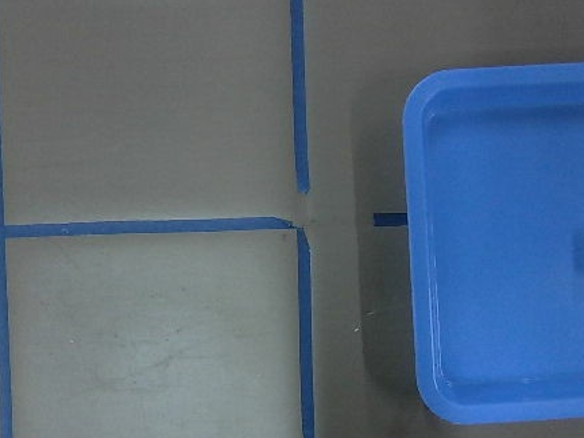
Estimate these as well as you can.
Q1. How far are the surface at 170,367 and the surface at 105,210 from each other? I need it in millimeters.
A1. 135 mm

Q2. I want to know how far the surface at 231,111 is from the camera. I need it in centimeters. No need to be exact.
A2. 50 cm

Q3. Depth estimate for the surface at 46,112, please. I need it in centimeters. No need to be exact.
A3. 50 cm

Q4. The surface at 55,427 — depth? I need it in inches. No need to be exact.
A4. 19 in

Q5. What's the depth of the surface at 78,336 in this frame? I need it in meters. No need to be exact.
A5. 0.50 m

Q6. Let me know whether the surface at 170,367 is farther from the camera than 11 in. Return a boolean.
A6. true

